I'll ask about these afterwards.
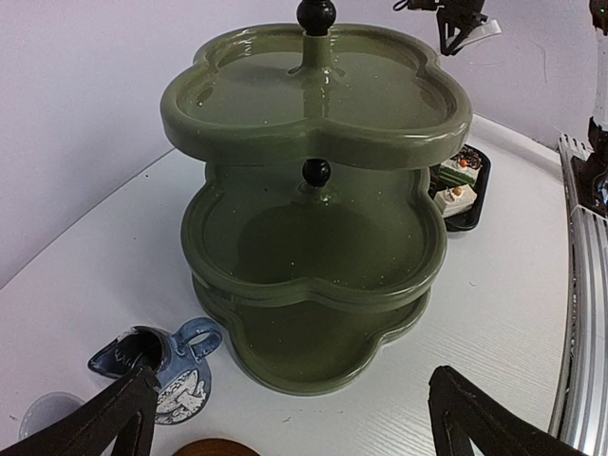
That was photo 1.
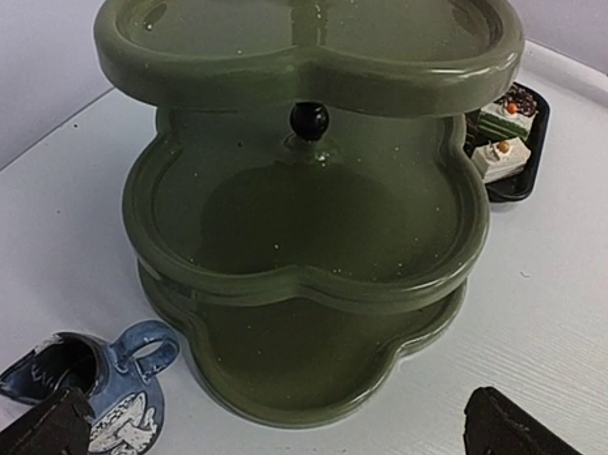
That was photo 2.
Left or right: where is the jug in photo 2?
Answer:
left
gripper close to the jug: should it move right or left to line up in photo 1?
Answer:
left
